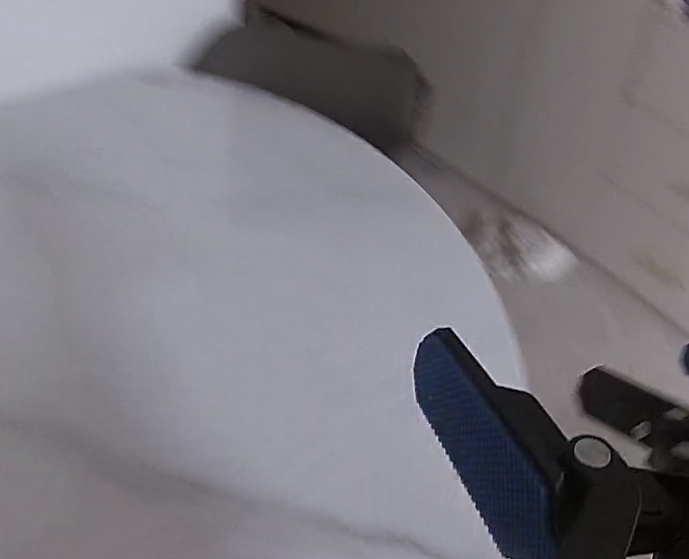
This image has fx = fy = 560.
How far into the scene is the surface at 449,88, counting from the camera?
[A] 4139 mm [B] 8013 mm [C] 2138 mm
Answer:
C
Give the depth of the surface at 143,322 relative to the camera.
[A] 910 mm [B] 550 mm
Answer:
B
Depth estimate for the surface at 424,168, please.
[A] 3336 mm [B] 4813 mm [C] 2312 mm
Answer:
C
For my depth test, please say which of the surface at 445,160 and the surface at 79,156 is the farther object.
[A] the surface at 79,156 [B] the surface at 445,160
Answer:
B
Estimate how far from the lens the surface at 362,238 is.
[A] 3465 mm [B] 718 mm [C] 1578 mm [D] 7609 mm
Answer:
B
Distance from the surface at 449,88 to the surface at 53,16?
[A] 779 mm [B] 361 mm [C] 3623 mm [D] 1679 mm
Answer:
D
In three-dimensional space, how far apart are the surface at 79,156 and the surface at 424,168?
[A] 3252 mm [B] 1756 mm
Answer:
B
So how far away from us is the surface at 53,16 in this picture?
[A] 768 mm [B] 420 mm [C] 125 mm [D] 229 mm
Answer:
A
